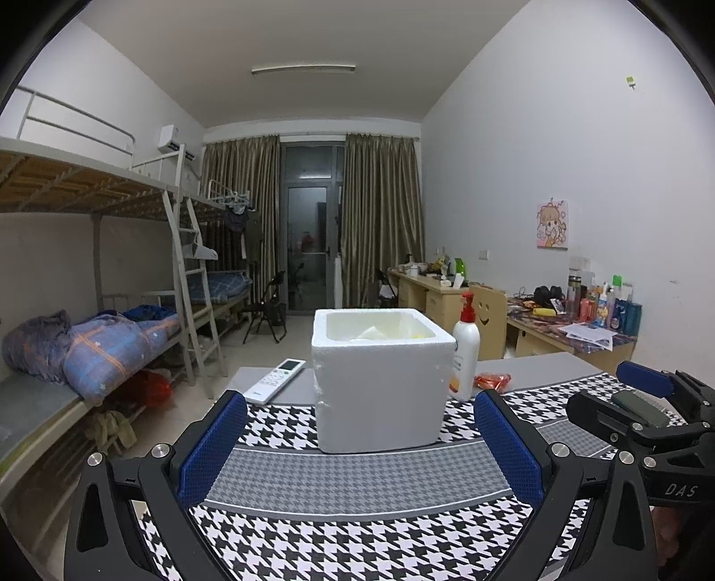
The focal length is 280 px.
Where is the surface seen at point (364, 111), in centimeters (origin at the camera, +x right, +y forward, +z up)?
(7.1, 325.8, 291.8)

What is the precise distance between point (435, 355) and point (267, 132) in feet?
14.101

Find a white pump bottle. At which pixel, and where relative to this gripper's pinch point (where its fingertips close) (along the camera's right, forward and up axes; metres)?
(464,352), offset (0.182, 0.316, -0.037)

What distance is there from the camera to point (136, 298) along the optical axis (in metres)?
1.895

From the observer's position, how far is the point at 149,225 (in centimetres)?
230.9

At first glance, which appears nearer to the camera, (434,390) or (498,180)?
(434,390)

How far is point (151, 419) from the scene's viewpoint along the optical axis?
1.304 m

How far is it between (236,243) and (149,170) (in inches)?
66.63

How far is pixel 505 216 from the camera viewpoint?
74.49 inches

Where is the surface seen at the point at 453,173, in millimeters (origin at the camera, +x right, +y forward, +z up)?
(1067, 2708, 1559)

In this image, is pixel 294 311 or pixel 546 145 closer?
pixel 546 145

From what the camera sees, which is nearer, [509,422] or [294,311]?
[509,422]

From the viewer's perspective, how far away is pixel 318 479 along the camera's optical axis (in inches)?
11.29

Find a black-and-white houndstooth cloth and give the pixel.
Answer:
(357,549)

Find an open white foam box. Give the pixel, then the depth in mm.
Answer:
[380, 380], 314 mm

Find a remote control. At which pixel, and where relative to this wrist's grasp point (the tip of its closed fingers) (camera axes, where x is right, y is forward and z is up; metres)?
(275,380), offset (-0.162, 0.369, -0.099)

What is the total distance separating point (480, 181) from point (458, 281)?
3.509ft

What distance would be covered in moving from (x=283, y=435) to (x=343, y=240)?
11.757 feet

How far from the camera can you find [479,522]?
20.7cm

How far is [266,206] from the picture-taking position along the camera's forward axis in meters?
3.522

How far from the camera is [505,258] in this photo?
1.954m
